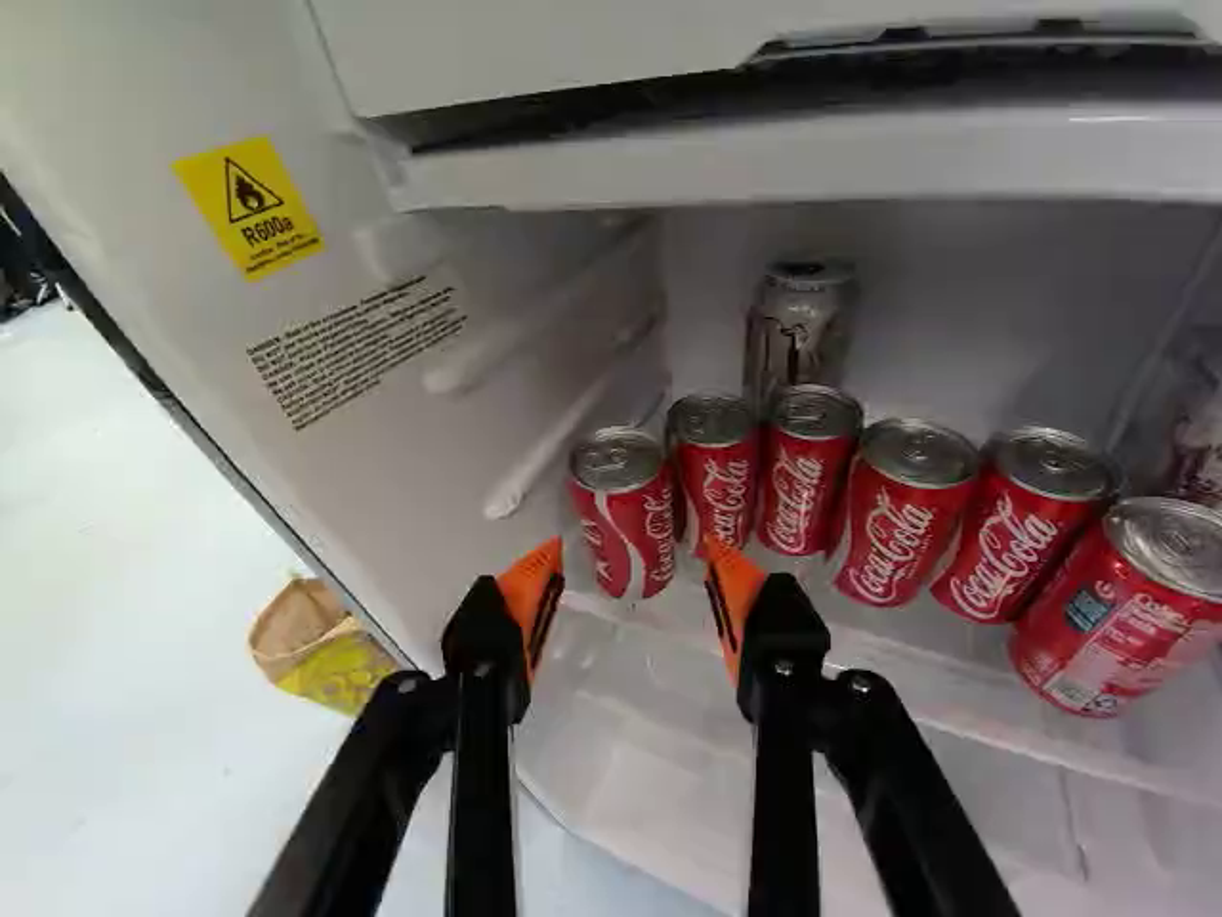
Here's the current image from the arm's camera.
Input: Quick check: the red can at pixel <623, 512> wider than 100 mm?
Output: Nope
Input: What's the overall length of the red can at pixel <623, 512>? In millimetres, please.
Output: 109
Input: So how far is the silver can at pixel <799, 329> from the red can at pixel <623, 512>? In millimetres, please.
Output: 163
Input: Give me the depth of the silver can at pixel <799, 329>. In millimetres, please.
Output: 286
